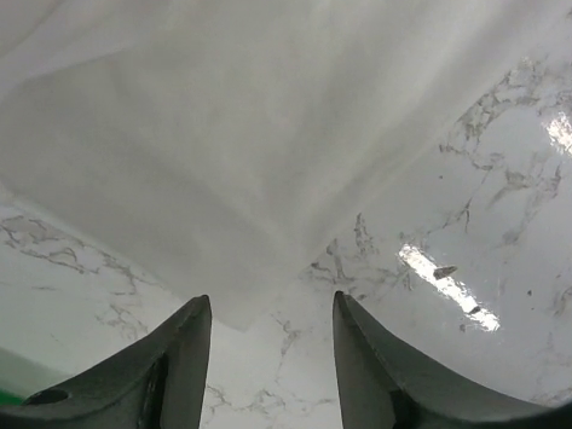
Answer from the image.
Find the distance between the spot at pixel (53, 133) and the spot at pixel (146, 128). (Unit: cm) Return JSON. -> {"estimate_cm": 2.9}
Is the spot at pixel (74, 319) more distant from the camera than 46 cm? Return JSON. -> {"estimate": false}
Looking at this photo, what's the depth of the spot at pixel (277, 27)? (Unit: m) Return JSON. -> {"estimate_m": 0.147}
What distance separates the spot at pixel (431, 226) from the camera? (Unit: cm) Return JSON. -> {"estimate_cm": 19.6}
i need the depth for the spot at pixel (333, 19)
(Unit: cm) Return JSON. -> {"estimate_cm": 14.8}
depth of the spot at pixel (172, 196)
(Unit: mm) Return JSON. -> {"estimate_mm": 168}
